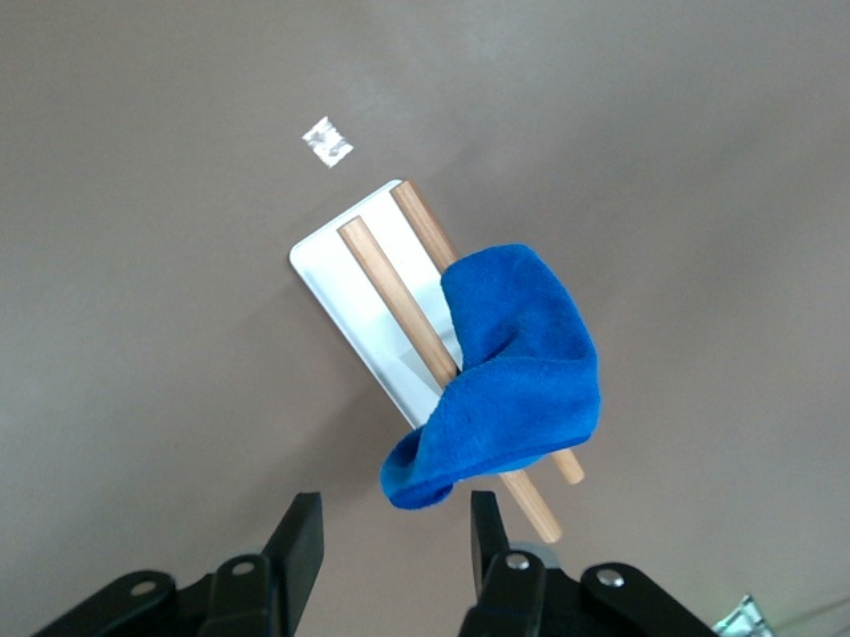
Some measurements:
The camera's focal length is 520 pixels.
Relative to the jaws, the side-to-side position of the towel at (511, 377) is 5.1 cm right.
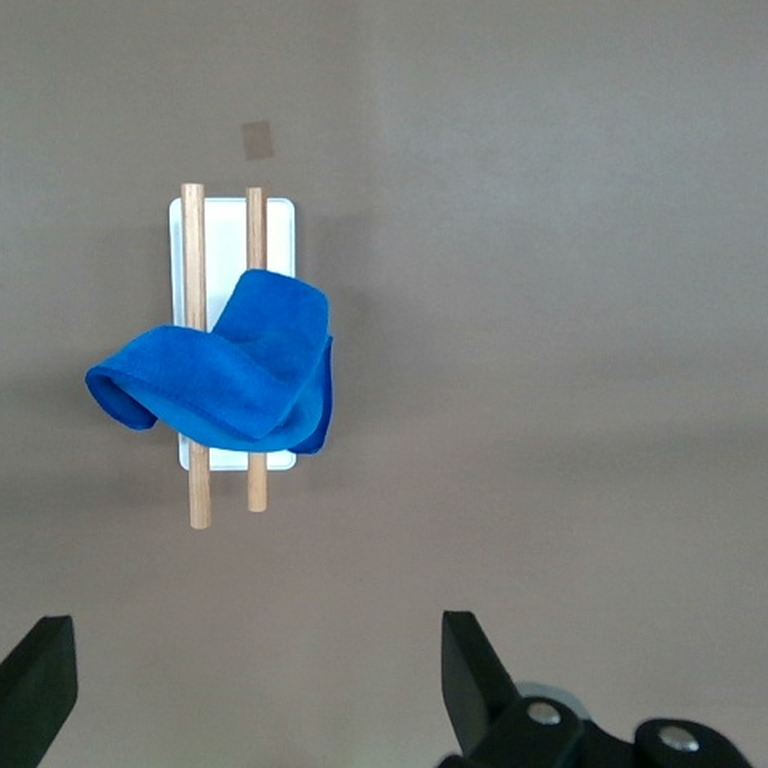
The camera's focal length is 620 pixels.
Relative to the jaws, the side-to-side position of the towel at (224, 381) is 3.6 cm left.
